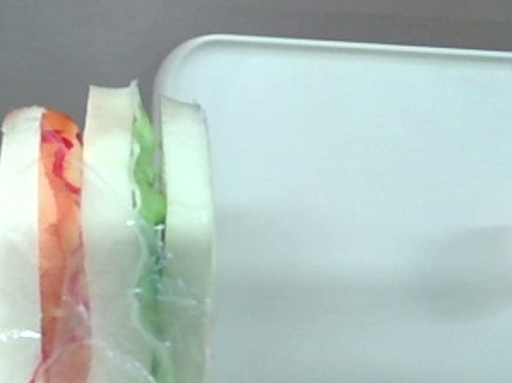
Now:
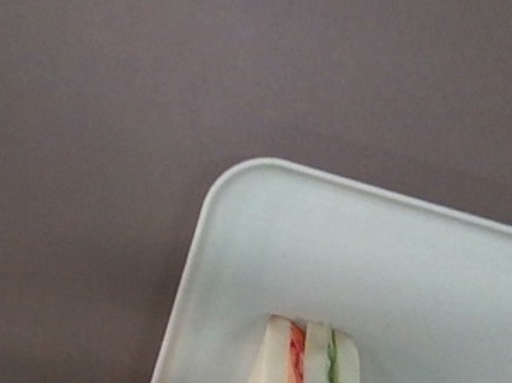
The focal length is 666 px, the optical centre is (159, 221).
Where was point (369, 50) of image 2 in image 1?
out of view
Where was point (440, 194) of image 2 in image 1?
[353, 35]
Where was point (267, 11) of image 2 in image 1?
out of view
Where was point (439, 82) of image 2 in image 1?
out of view
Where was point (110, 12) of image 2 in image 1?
out of view
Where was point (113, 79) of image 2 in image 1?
[53, 0]
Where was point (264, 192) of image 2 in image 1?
[208, 68]
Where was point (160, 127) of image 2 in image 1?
[104, 34]
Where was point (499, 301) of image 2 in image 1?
[420, 113]
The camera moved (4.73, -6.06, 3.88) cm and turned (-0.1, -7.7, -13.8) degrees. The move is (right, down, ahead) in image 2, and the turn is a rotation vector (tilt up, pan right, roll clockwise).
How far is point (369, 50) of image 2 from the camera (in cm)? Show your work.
In image 1: out of view, so can't triangulate
Estimated depth ≈ 33.4 cm
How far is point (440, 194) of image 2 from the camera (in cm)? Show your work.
In image 1: (353, 35)
Lens distortion: small
Without the rotation = (353, 35) rotated by (0.1, 7.7, 13.8) degrees = (496, 89)
Parallax in y = 89 - 194 = -105 px
Pixels from centre = 89 - 221 = -132 px
Depth = (focal length * move down - pixels from centre * move ahead) / parallax = (666 * (-6.06) - (-132) * 3.88) / (-105) = (-4035.96 - (-512.16)) / (-105) = -3523.8 / (-105) = 33.6 cm
